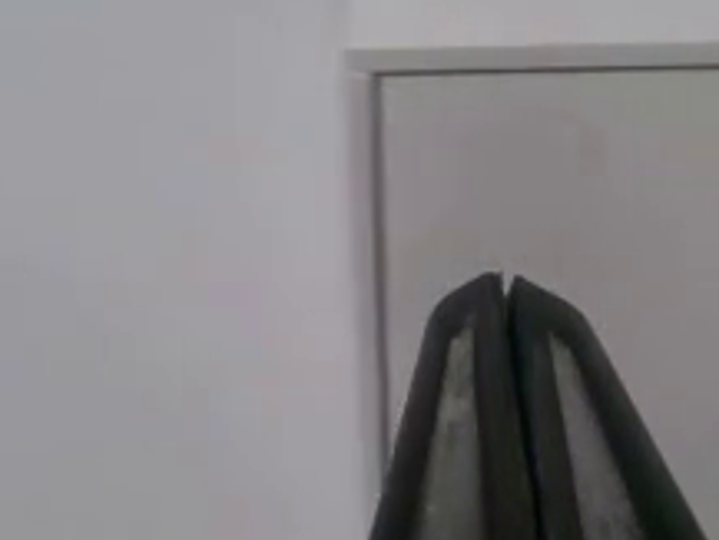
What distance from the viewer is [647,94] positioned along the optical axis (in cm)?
39.7

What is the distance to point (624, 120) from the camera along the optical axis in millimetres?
403

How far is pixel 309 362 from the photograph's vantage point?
81.8cm

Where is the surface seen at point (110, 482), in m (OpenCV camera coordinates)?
(-0.202, 0.174, 0.892)

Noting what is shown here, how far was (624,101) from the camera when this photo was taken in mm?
398

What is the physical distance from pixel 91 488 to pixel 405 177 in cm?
57.9

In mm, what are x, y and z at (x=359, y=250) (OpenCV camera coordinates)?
(0, -7, 426)

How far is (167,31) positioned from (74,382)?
0.965 feet

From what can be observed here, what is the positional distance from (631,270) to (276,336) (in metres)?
0.398

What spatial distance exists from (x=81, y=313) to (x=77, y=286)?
0.078 ft

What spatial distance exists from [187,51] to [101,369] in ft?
0.872

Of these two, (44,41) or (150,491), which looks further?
(150,491)

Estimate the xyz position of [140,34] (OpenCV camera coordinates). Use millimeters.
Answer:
(-128, -138, 667)

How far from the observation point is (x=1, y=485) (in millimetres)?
892

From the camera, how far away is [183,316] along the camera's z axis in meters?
0.790

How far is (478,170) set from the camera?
411mm

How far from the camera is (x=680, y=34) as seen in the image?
15.49 inches

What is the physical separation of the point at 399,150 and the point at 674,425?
203mm

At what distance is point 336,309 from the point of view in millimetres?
778
